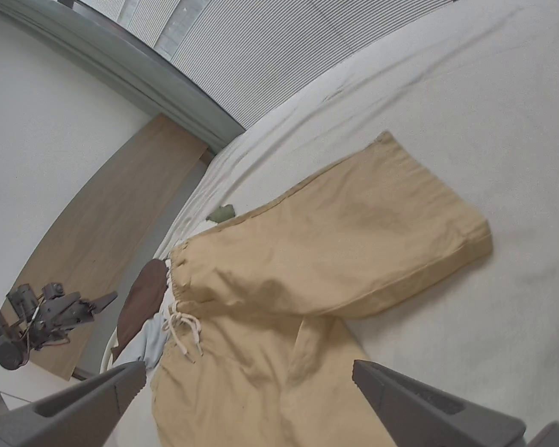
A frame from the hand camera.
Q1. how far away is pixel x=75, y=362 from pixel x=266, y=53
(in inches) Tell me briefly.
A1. Around 66.0 in.

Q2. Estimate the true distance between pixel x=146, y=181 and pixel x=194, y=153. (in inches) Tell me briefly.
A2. Somewhere around 15.2 in.

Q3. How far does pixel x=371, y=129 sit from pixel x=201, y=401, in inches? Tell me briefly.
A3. Around 18.9 in.

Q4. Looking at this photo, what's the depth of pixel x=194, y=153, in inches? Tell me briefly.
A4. Approximately 51.7 in.

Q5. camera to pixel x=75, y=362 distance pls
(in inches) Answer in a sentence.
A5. It's roughly 21.8 in from the lens.

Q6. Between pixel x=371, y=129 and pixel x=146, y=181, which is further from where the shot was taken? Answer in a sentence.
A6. My answer is pixel x=146, y=181.

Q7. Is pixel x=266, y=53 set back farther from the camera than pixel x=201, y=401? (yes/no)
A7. Yes

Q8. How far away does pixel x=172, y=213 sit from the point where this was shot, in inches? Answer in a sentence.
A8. It's about 44.7 in away.

